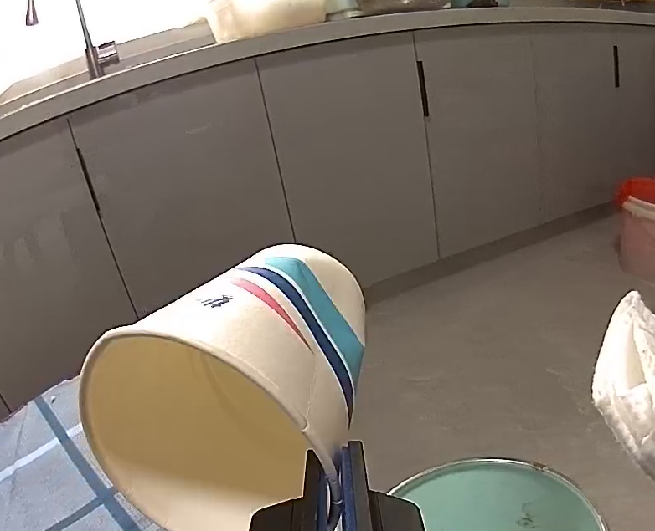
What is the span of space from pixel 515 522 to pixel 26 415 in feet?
1.692

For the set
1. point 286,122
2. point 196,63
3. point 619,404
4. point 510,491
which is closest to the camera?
point 619,404

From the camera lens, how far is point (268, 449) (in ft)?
0.476

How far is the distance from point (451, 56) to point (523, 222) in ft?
1.935

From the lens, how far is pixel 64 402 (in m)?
0.465

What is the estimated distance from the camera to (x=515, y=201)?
1.510 metres

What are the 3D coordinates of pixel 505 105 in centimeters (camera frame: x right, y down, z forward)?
(50.0, -46.5, 136.7)

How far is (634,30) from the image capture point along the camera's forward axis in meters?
1.453

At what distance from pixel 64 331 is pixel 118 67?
30.46 inches

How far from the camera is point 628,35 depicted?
1.449m

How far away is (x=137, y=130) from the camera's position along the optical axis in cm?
103.5

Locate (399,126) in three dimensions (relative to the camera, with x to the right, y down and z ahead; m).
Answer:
(0.181, -0.354, 1.270)

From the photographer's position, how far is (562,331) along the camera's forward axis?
121.3cm

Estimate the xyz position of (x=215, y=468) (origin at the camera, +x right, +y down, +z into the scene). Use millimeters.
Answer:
(-33, 59, 141)

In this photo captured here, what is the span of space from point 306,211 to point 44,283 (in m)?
0.647

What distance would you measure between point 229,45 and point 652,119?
156.3cm

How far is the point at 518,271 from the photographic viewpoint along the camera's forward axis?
149.1 centimetres

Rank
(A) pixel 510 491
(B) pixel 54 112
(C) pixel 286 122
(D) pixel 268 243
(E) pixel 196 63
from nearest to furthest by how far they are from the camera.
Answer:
(A) pixel 510 491
(B) pixel 54 112
(E) pixel 196 63
(C) pixel 286 122
(D) pixel 268 243

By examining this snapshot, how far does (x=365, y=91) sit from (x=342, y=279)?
1.121 m

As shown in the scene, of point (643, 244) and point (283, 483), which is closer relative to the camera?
point (283, 483)

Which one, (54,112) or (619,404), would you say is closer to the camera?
(619,404)

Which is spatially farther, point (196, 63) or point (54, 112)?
point (196, 63)

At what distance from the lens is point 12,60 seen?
1.293 meters
